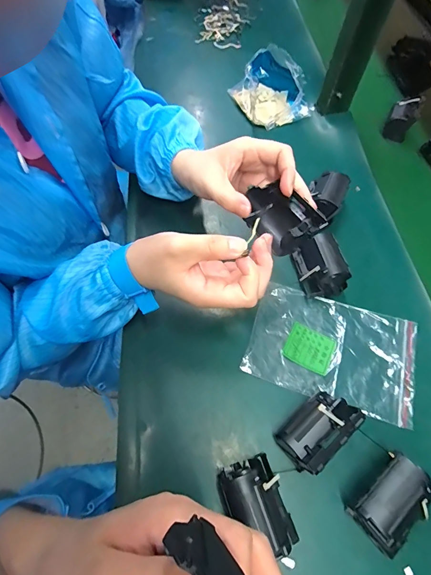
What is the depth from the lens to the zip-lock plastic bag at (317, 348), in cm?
36.4
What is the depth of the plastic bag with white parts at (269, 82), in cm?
53.7
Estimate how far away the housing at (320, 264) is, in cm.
39.2
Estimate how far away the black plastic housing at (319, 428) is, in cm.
30.5
